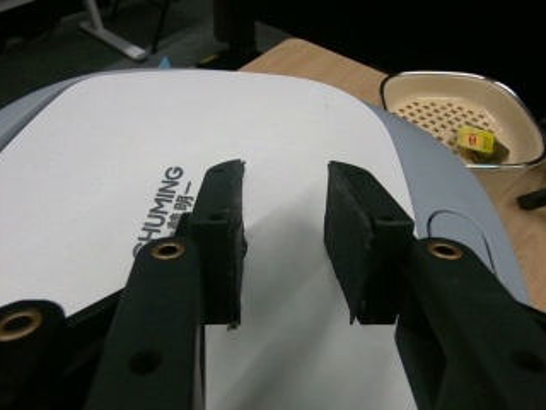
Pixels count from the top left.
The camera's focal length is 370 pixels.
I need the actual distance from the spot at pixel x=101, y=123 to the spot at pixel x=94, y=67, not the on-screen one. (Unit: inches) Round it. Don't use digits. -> seventy-six inches
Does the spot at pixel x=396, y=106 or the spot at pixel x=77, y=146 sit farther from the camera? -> the spot at pixel x=396, y=106
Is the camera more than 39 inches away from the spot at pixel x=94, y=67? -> yes
